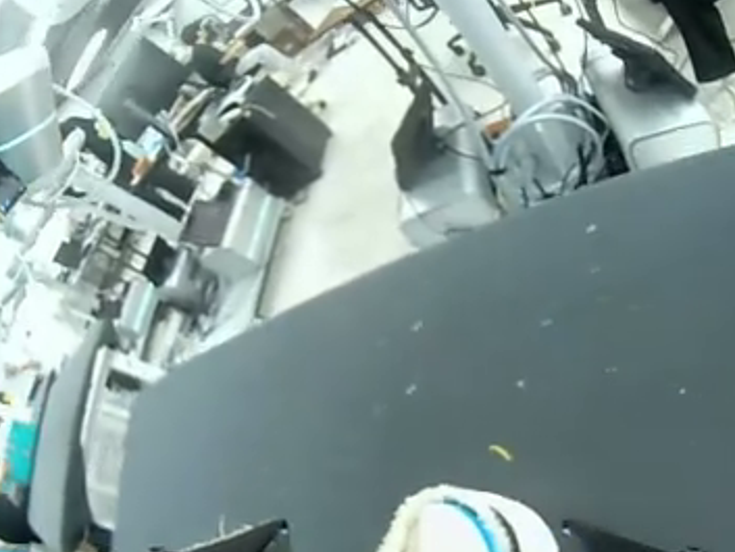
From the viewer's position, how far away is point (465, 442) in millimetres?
220

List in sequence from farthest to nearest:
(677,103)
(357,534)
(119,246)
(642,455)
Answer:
1. (119,246)
2. (677,103)
3. (357,534)
4. (642,455)

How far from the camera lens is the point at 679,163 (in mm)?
214

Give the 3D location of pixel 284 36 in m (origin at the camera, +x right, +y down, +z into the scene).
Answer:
(-0.849, -2.353, 3.771)

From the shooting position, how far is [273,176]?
218.9cm

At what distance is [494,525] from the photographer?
14.3 centimetres

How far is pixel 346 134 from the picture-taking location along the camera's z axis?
227.5 centimetres

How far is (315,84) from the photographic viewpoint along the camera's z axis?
318.3 centimetres

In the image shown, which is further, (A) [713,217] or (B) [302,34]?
(B) [302,34]

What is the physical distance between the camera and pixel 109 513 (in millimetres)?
974

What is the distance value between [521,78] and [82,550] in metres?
1.630

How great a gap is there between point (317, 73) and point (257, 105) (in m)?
1.607

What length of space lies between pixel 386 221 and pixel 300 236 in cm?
54.1

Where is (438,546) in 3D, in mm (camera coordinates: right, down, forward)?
(27, 109, 152)

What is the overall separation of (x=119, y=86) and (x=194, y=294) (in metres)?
1.187

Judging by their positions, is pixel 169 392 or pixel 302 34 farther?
pixel 302 34

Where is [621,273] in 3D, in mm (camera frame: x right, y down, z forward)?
(133, -7, 207)

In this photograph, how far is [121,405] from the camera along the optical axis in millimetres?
1203

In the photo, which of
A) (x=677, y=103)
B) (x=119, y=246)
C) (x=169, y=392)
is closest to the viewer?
(x=169, y=392)

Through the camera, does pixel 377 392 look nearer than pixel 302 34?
Yes

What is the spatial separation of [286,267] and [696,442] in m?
1.903

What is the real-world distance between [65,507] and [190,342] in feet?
4.561

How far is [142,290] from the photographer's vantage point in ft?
9.540
